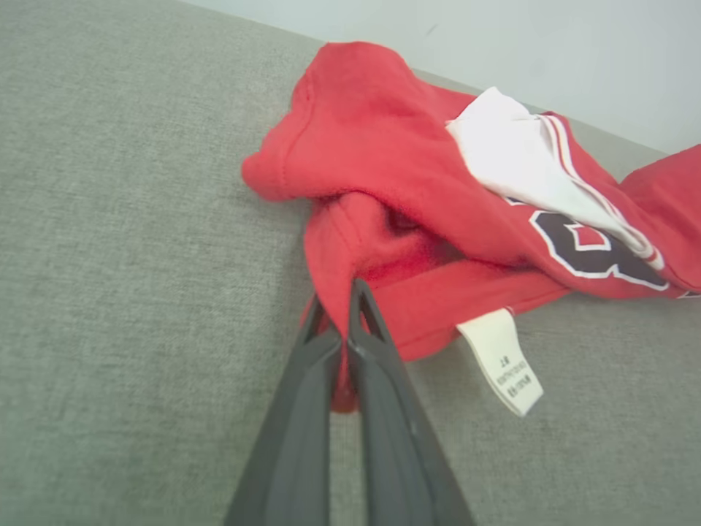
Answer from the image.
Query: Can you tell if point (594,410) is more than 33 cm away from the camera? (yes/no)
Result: no
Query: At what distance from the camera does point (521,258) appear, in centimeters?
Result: about 15.7 cm
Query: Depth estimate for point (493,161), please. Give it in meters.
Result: about 0.209 m
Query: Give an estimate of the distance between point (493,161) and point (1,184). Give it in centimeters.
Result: about 23.7 cm
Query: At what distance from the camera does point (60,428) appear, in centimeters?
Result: about 9.4 cm
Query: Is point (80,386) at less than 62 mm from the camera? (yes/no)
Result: no
